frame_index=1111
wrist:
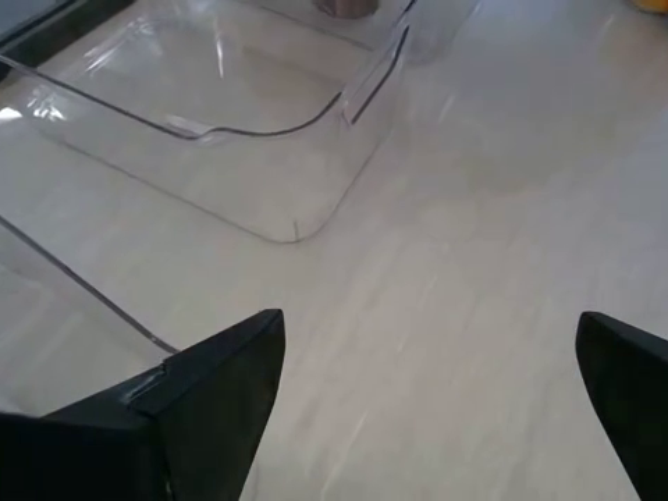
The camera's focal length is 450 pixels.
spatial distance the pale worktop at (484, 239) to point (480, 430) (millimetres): 119
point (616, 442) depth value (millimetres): 84
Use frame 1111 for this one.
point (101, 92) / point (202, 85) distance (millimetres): 74
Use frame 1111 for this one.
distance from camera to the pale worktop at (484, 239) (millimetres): 285
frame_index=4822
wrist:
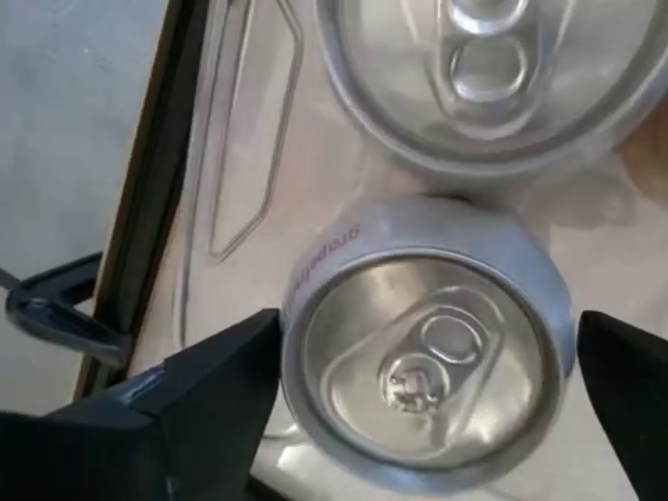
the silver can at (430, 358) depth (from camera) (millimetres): 91
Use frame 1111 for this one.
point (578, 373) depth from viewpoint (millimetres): 240
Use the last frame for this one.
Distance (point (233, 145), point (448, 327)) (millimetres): 174
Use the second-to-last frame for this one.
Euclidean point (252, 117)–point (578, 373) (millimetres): 279
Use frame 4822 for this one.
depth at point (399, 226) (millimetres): 92
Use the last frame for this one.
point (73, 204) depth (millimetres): 1454
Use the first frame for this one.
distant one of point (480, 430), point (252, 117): point (252, 117)
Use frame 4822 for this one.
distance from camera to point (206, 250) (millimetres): 255
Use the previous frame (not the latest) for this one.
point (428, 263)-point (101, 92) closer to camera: point (428, 263)
